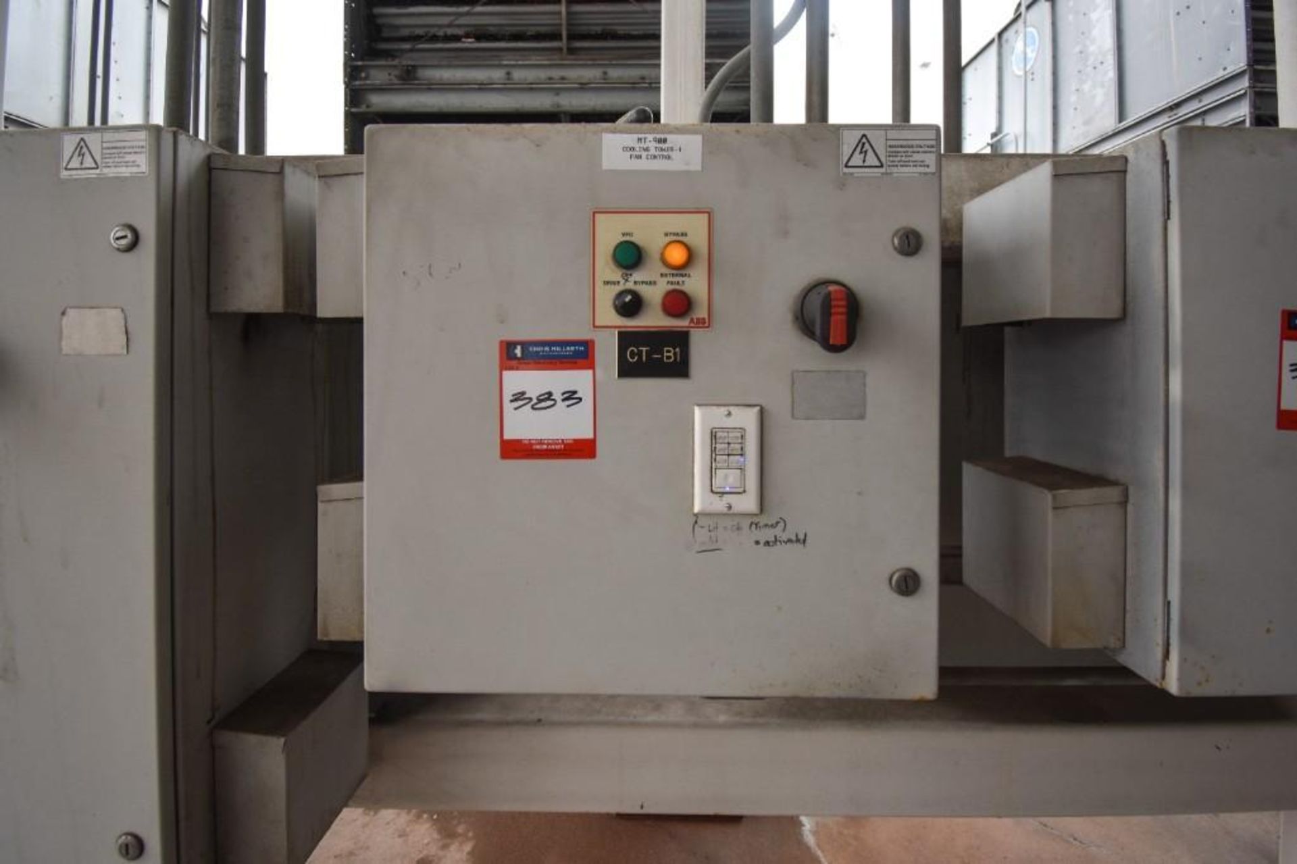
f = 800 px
Operator: Can I get the width of the button faceplate in mm?
Robot: 126 mm
Operator: will need to grip the gray electrical control panel located at (652, 410), how wide is it
(Unit: mm)
Robot: 613 mm
Operator: Check whether the width of the red and white tag located at (546, 398) is under 200 mm. (Y/N)
Robot: Y
Operator: Ignore everything else; how wide is the white switch plate located at (728, 458) in mm?
Robot: 70 mm
Operator: Give the true size of the high voltage warning label located at (890, 150) along its longest axis. (Unit: mm)
Robot: 103 mm
